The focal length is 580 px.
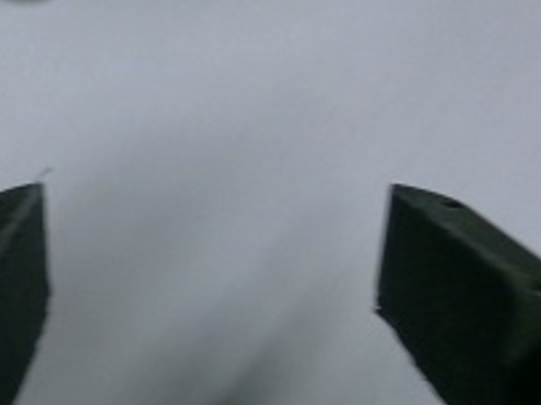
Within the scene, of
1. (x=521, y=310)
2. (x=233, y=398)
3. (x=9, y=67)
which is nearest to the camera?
(x=521, y=310)

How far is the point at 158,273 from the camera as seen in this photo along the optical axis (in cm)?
15.0

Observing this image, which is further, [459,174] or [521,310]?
[459,174]

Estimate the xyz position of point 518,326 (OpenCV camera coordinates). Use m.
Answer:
(0.027, 0.014, 0.071)

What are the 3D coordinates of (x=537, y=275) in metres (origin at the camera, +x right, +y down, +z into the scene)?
(0.030, 0.008, 0.074)

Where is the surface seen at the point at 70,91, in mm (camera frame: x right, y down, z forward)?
(-61, -34, 169)

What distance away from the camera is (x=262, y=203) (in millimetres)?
164

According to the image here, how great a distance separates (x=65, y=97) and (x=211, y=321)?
8.1 cm

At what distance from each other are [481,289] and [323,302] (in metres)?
0.082

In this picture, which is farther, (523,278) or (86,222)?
(86,222)

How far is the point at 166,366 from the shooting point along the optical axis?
141 millimetres

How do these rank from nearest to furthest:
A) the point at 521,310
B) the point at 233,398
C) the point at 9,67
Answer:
the point at 521,310 → the point at 233,398 → the point at 9,67

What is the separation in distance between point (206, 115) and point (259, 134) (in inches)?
0.67

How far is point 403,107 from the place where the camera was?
0.187 metres

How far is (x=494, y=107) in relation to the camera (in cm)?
19.2

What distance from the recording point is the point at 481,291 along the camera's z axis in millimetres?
76

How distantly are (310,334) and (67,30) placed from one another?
120mm

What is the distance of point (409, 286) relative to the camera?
0.091m

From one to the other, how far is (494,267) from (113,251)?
10.2 centimetres

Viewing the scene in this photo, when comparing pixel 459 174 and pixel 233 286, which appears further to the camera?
pixel 459 174

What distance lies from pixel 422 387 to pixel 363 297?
0.082 ft

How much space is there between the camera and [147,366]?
0.459 ft

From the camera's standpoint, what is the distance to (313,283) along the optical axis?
157 millimetres
